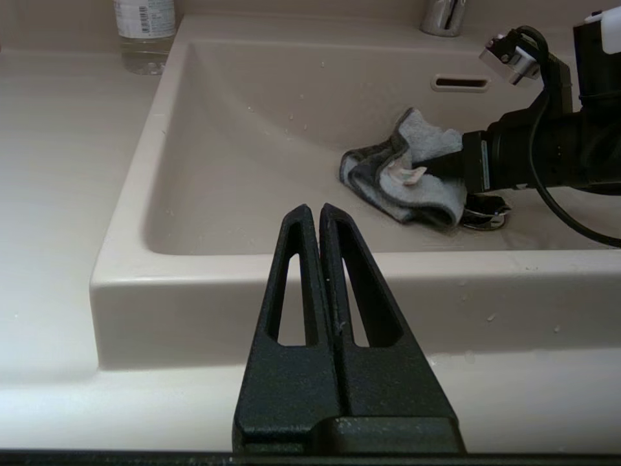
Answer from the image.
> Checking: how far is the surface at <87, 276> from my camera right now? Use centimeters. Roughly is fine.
23
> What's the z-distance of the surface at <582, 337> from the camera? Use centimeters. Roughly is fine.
22
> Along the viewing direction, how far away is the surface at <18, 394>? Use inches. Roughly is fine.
7
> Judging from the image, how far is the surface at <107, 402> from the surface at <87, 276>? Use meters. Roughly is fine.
0.09
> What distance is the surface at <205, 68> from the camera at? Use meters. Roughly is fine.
0.42
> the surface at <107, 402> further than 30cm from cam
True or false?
False
